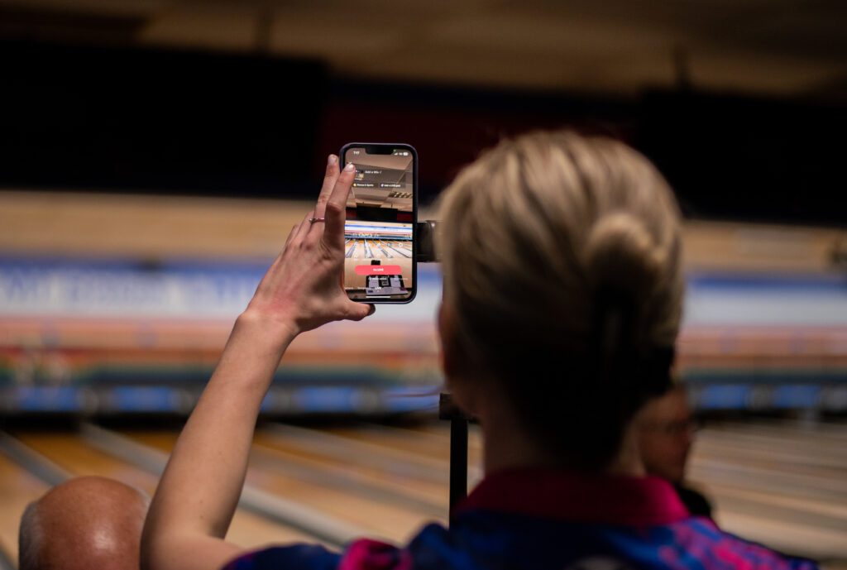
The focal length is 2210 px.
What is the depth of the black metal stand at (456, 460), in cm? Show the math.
Edges: (442, 392), (454, 508)
Real size ≈ 9.6 cm
Size in the image = √((454 − 442)² + (508 − 392)²) = 117 px
Depth = focal length × real size ÷ size in the image = 2210 × 9.6 ÷ 117 = 181.3 cm
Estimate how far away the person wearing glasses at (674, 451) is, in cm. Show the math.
Edges: (676, 382), (705, 518)
Real size ≈ 15.9 cm
Size in the image = √((705 − 676)² + (518 − 382)²) = 139 px
Depth = focal length × real size ÷ size in the image = 2210 × 15.9 ÷ 139 = 252.8 cm
